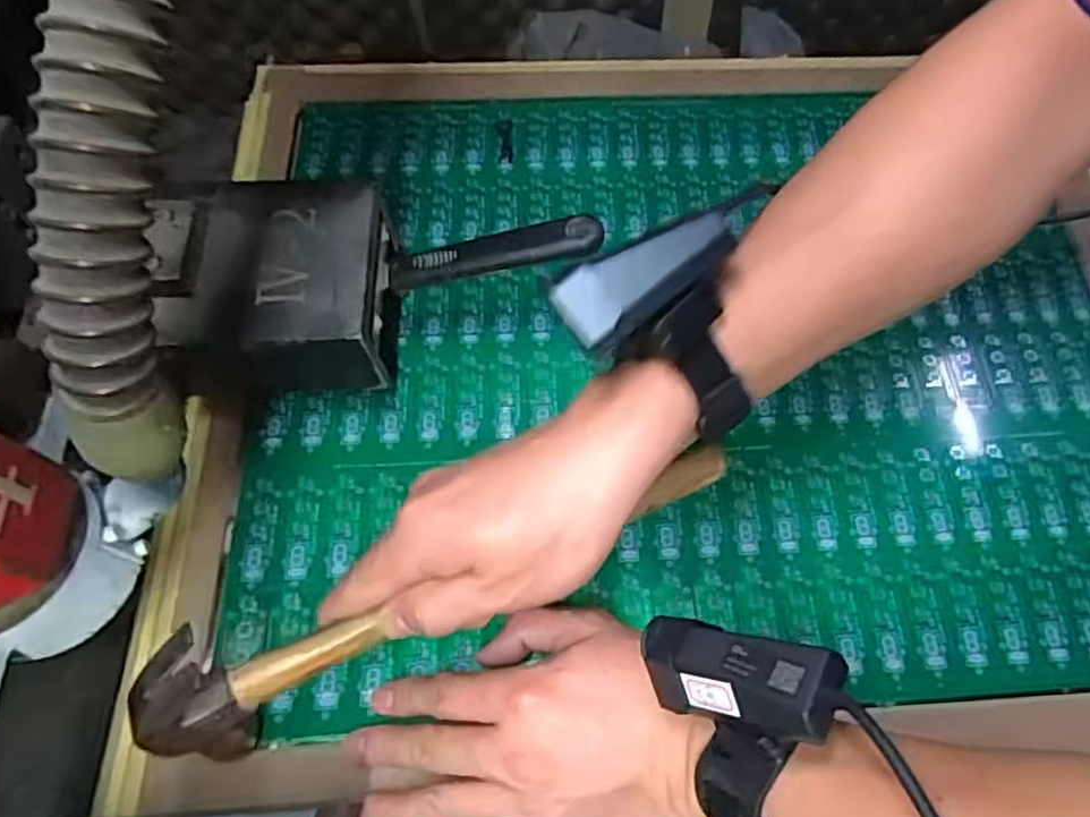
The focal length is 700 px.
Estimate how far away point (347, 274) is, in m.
0.356
